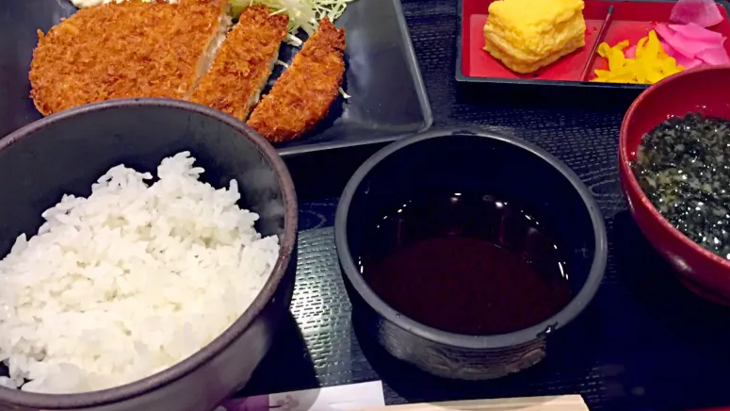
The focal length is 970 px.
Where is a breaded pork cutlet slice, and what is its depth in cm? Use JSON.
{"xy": [126, 52], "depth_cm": 48.3}
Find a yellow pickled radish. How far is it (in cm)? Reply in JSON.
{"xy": [637, 64], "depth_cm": 49.8}
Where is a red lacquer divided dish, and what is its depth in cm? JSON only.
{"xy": [573, 63], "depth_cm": 50.8}
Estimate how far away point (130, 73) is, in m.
0.472
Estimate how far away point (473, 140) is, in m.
0.415
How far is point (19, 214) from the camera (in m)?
0.390
